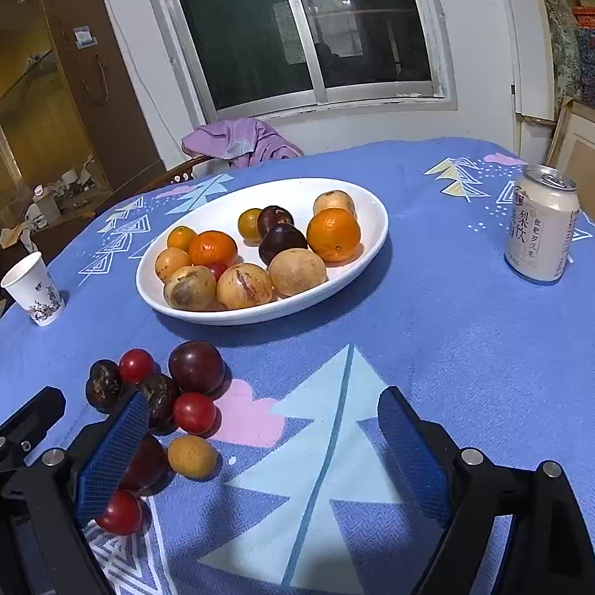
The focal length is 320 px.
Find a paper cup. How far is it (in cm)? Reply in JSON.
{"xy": [28, 282], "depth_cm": 32.1}
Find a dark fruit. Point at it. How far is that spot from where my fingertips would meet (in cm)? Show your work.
Where the fingertips would meet: at (267, 392), depth: about 12.9 cm
Dark fruit: at (194, 364), depth: about 20.2 cm
Forward = object depth - fingertip depth = 20.2 - 12.9 = 7.3 cm
Right of the fingertips: about -4.7 cm
Down from the fingertips: about 0.2 cm
Distance = sqrt(forward^2 + right^2 + down^2) = sqrt(7.3^2 + (-4.7)^2 + 0.2^2) = 8.7 cm
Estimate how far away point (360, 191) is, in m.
0.321
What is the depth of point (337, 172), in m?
0.458
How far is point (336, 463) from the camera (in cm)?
16.0
